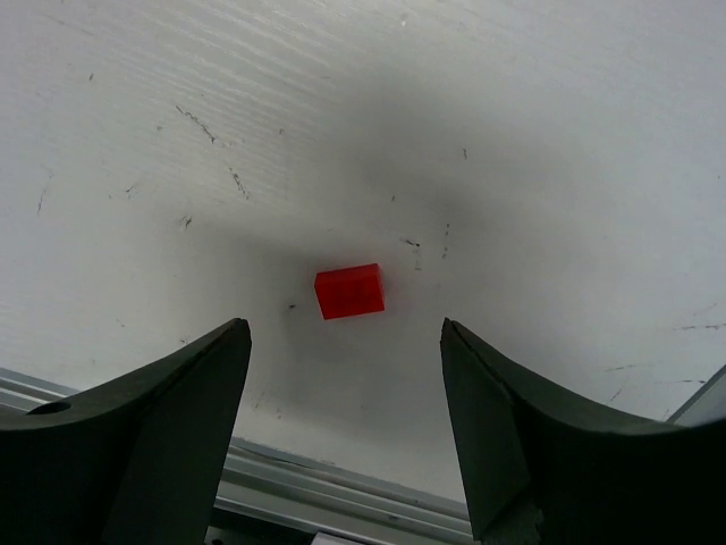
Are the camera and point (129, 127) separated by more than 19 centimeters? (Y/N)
N.
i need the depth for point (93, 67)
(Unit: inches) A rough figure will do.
5 inches from the camera.
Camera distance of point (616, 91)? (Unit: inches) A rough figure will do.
5 inches from the camera.
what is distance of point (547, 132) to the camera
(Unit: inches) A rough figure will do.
Depth: 6 inches.
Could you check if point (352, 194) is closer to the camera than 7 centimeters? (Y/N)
N.
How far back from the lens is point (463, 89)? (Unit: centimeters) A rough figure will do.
That's 14 centimeters.
